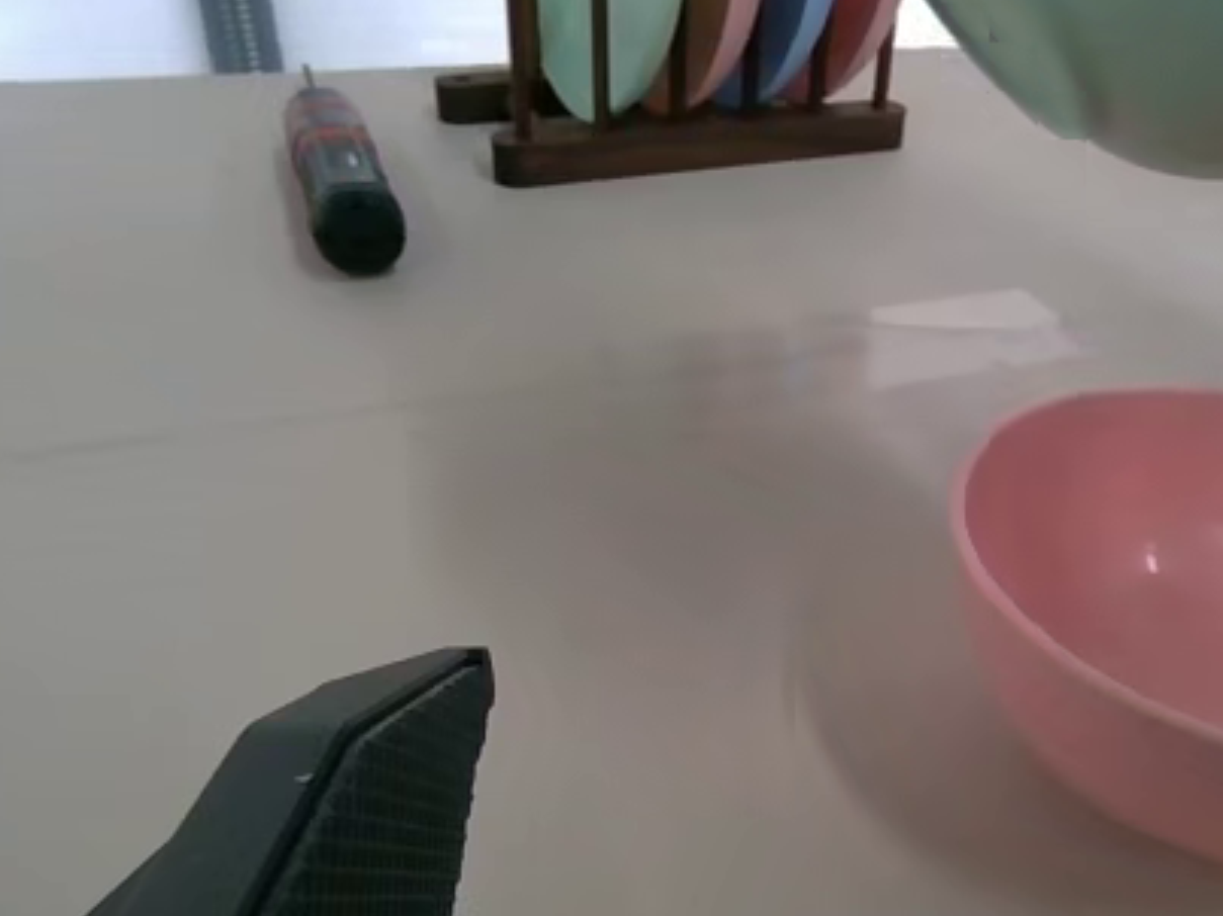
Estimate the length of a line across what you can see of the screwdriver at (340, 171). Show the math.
Real span ≈ 3.3 cm
Endpoints: (302, 187), (378, 157)
Span in pixels = √((378 − 302)² + (187 − 157)²) = 82 px
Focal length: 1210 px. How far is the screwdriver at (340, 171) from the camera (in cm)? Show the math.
Distance from the camera = focal length × real span / span in pixels = 1210 × 3.3 / 82 = 48.7 cm
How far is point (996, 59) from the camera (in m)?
0.260
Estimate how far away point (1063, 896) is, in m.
0.243
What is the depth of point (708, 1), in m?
0.551
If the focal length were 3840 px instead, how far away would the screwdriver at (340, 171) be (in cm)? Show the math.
Distance from the camera = focal length × real span / span in pixels = 3840 × 3.3 / 82 = 154.5 cm
